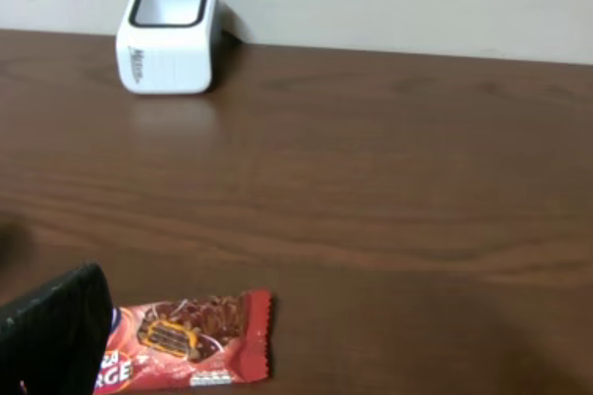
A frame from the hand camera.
the red snack packet vert. offset from the tool axis, wrist cam: Down: 13.7 centimeters.
the red snack packet approach depth from the fingertips: 11.5 centimeters.
